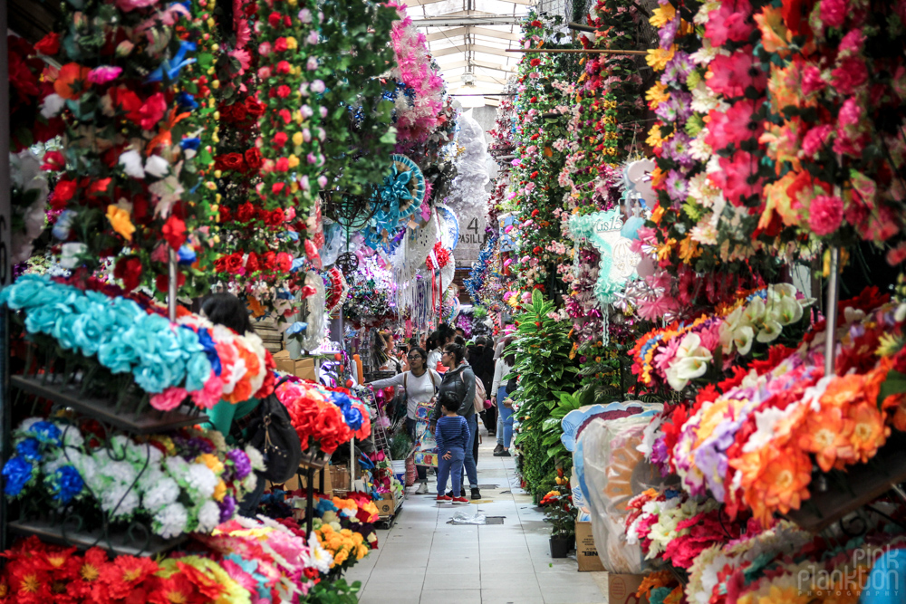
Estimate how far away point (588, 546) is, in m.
5.75
